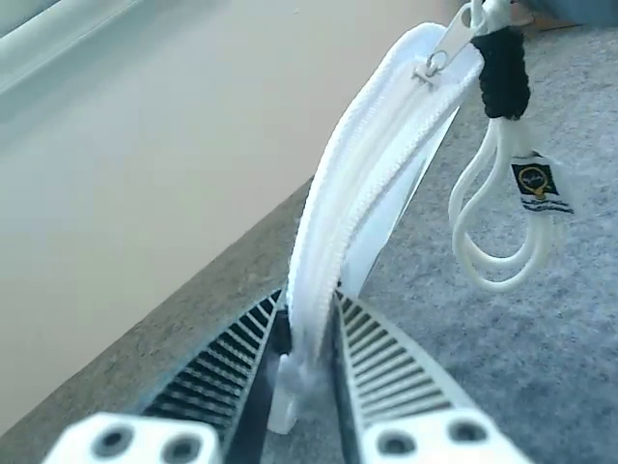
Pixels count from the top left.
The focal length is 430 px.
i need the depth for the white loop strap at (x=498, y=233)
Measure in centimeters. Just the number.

30.9

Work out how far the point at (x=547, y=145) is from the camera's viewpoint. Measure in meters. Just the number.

0.361

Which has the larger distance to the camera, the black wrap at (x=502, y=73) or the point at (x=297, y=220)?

point at (x=297, y=220)

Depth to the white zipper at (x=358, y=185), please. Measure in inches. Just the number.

4.9

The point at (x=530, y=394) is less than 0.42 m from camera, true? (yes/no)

yes

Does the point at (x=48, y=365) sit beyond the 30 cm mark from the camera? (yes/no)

yes

